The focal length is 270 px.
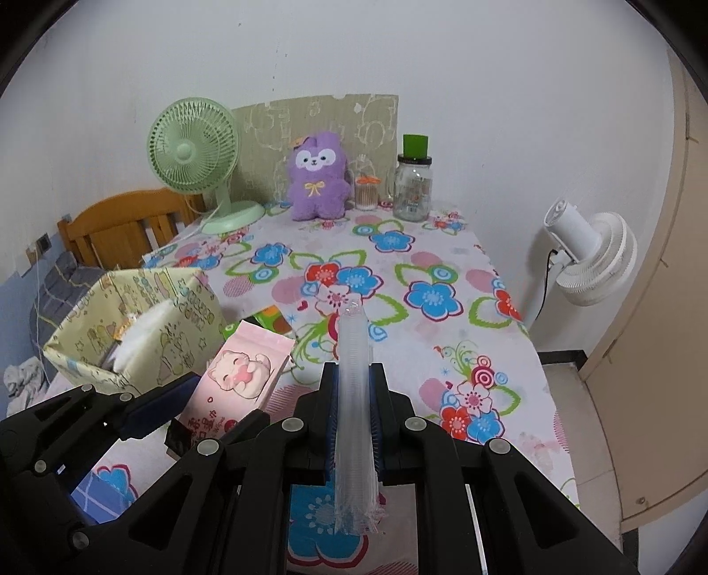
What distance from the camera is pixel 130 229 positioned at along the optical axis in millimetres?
717

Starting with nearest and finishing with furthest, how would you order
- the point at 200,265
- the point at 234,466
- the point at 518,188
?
1. the point at 234,466
2. the point at 200,265
3. the point at 518,188

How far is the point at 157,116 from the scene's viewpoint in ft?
1.65

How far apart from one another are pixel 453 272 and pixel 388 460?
1.260 feet

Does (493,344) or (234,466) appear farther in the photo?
(493,344)

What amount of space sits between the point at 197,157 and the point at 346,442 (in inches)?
21.65

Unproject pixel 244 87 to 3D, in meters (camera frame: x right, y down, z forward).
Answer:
(-0.270, -0.544, 0.488)

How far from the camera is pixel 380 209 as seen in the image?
0.62 m

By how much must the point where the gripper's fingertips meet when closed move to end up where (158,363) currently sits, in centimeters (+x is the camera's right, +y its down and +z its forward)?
(-16.5, 1.5, 5.6)

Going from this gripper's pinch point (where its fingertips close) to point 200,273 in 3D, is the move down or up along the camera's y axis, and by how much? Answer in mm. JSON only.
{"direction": "up", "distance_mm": 67}

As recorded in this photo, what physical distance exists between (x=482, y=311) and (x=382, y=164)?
46.6 centimetres

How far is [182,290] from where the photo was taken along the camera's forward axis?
22.7 centimetres

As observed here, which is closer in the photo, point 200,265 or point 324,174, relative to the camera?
point 200,265

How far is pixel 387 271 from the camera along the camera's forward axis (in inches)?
16.20

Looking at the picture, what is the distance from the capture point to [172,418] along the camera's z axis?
109 millimetres

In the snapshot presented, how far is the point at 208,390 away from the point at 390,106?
0.67 meters

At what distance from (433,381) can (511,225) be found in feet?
2.11

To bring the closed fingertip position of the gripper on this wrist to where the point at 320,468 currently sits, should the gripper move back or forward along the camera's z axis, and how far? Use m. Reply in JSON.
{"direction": "back", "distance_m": 0.063}

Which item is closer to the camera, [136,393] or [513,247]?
[136,393]

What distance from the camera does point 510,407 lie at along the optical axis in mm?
226

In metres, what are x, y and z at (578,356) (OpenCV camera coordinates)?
(1.166, 0.273, 1.027)

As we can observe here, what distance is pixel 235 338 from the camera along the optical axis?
147 millimetres

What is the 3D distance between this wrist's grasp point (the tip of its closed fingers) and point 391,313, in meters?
0.22

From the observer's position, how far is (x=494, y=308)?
340 millimetres

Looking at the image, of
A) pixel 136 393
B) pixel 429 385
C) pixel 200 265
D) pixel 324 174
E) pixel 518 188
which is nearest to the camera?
pixel 136 393

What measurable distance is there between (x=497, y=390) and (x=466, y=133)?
0.60 m

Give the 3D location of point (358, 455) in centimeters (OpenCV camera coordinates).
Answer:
(0.3, 5.9, 9.5)
